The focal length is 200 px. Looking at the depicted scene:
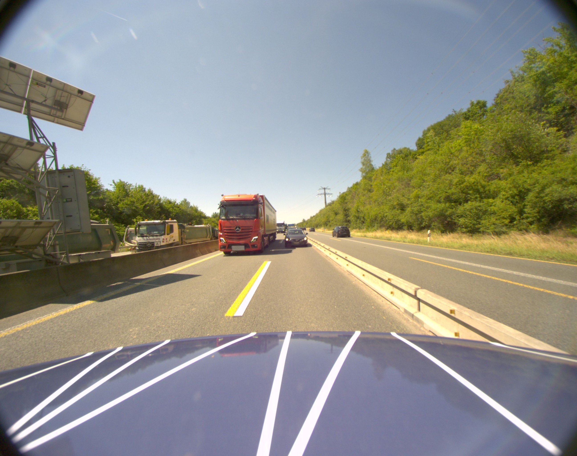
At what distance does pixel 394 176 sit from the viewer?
33.6 metres

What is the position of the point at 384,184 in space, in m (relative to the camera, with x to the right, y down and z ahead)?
(16.48, -8.00, 35.32)

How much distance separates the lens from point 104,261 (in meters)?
7.33

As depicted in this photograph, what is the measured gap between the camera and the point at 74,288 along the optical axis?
548 centimetres

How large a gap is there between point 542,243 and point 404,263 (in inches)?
313

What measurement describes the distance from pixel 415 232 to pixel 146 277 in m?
22.8

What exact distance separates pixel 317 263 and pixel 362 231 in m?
26.7

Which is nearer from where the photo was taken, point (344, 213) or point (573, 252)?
point (573, 252)

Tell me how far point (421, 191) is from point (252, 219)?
20959 mm

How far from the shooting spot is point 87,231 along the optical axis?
6.67 metres

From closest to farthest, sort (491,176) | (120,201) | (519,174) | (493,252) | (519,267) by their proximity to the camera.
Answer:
(519,267) < (493,252) < (519,174) < (491,176) < (120,201)

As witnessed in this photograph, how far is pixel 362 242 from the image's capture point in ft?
62.9

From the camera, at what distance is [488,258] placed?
28.8 feet

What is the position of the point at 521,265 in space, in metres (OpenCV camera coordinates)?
(8.41, 1.28, 7.36)

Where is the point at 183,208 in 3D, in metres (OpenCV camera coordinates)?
(-31.11, -6.46, 59.66)

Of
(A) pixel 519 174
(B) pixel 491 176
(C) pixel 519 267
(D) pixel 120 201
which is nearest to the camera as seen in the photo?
(C) pixel 519 267

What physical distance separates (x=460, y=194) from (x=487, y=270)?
36.5ft

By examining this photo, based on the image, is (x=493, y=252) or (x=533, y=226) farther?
(x=533, y=226)

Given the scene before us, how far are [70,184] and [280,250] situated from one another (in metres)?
10.9

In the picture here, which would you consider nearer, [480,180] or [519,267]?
[519,267]

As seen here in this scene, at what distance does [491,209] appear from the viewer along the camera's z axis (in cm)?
1333

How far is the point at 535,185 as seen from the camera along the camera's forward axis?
35.9 ft

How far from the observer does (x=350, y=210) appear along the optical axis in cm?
4229
